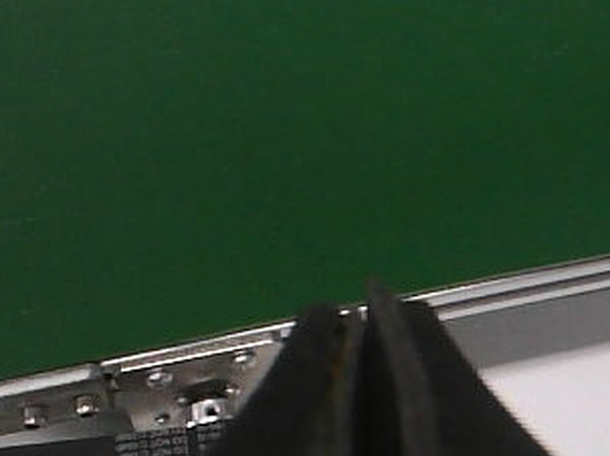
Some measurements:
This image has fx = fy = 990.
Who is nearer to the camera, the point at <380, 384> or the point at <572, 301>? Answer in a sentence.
In the depth comparison of the point at <380, 384> and the point at <572, 301>, the closer one is the point at <380, 384>.
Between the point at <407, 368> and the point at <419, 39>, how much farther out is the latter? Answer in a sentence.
Along the optical axis, the point at <419, 39> is offset behind the point at <407, 368> by 10.0 inches.
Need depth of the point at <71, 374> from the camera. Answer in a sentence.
The point at <71, 374> is at a depth of 11.5 inches.
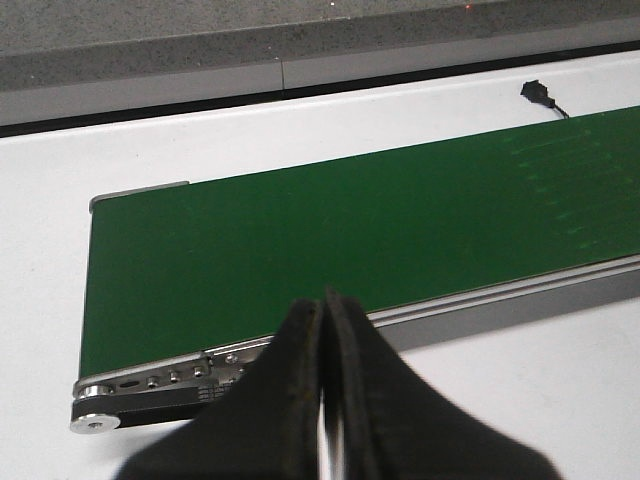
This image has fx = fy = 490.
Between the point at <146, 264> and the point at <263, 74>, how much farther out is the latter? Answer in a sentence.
Along the optical axis, the point at <263, 74> is offset behind the point at <146, 264> by 8.4 inches.
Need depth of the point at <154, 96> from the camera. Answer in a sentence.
The point at <154, 96> is at a depth of 22.2 inches.
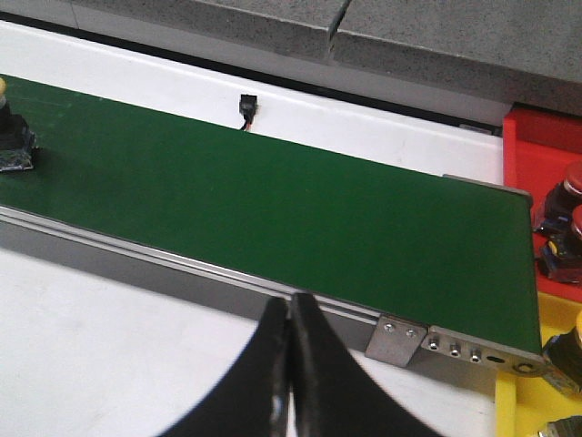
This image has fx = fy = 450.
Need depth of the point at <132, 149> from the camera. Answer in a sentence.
The point at <132, 149> is at a depth of 15.8 inches.
